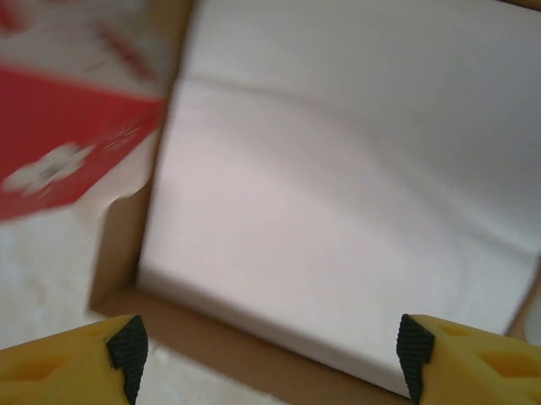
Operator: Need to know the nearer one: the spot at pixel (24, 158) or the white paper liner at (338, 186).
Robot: The spot at pixel (24, 158).
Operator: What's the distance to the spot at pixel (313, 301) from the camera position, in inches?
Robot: Around 8.1 inches.
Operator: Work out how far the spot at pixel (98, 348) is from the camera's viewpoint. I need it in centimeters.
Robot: Around 7.2 centimeters.
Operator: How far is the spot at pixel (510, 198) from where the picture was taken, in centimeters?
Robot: Around 17.6 centimeters.
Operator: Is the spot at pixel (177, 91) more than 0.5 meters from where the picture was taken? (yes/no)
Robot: No.
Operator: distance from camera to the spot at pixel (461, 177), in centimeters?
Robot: Around 17.9 centimeters.
